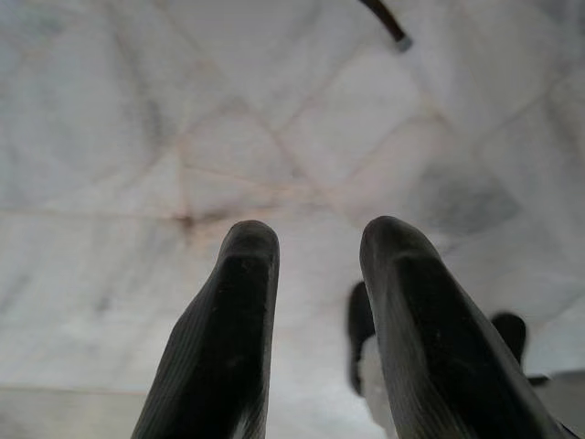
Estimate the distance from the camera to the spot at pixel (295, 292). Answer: 65.0 cm.
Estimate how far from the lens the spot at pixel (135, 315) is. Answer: 65.5 cm.
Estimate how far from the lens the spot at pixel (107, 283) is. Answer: 66.2 cm.
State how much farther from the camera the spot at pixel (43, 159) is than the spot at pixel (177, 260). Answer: 11.3 cm.
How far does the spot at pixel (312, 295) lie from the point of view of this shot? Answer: 64.9 cm.
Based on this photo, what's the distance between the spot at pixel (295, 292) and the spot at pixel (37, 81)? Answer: 75.6 cm.
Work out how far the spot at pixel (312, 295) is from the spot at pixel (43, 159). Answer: 62.9 cm.
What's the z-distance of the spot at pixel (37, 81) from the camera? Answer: 83.2 cm.
